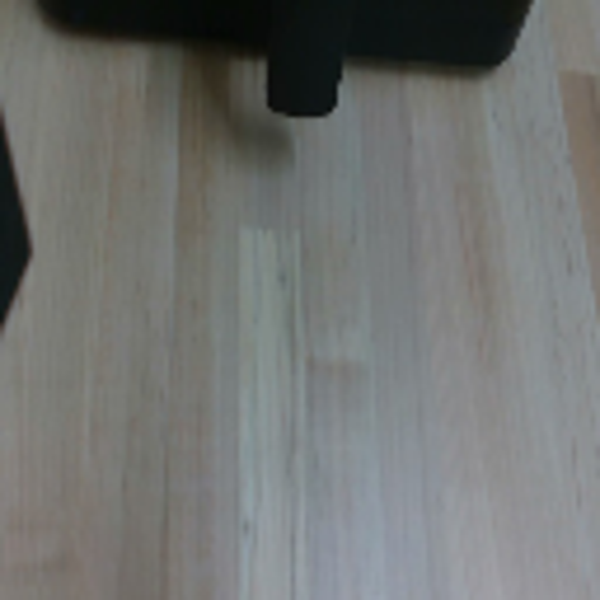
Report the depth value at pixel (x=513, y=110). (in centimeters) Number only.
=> 35
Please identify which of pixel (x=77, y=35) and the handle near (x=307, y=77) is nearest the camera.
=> handle near (x=307, y=77)
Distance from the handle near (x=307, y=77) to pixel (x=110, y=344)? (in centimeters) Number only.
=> 13
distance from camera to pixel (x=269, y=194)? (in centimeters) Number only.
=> 31
